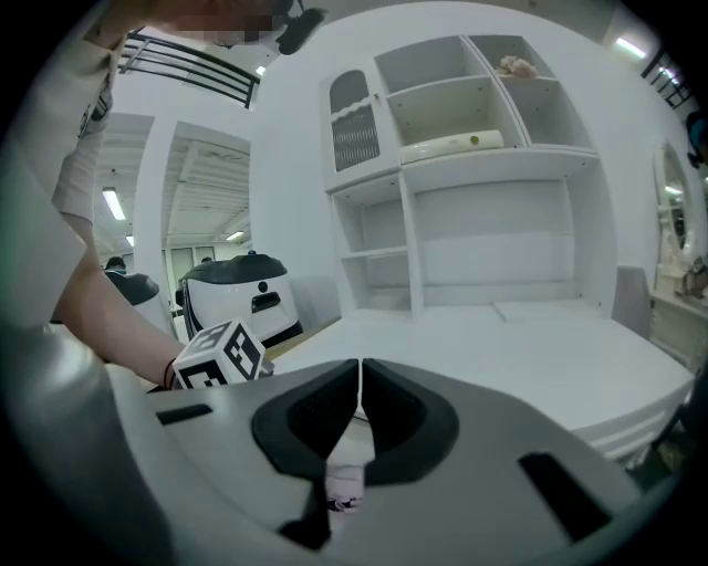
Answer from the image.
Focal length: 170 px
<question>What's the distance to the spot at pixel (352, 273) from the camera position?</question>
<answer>Around 687 mm.</answer>
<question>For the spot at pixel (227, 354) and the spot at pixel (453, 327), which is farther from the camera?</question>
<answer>The spot at pixel (453, 327), by depth.</answer>
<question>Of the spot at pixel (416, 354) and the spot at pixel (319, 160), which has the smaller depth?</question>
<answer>It looks like the spot at pixel (416, 354) is nearer.</answer>
